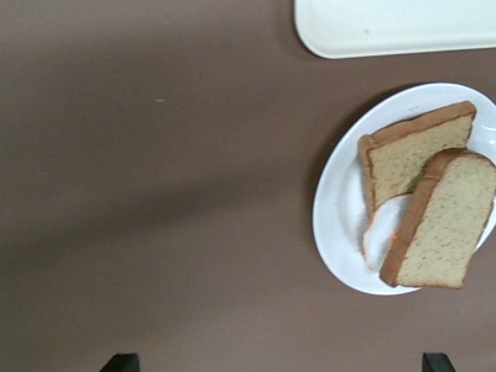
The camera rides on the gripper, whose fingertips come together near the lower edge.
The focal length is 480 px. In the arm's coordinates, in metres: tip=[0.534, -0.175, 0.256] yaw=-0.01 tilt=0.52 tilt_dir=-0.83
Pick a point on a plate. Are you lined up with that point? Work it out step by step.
Plate: at (340, 219)
Going straight down, the gripper lands at: (180, 127)
Offset right in the picture ≈ 0.132 m
Offset up in the picture ≈ -0.106 m
Picture right, in the arm's axes = (cos(yaw), sin(yaw)) = (cos(-0.01), sin(-0.01)) = (1.000, -0.010)
Picture up, in the arm's axes = (-sin(yaw), cos(yaw)) = (0.010, 1.000)
Move = offset right · picture right + offset up · picture up = 0.132 · (1.000, -0.010) + (-0.106) · (0.010, 1.000) = (0.131, -0.107) m
Goal = tip + move = (0.534, -0.175) + (0.131, -0.107) = (0.665, -0.282) m
Length of the move = √(0.131² + (-0.107)²) = 0.169 m
Lined up (within 0.02 m)? 0.169 ≥ 0.02, so no
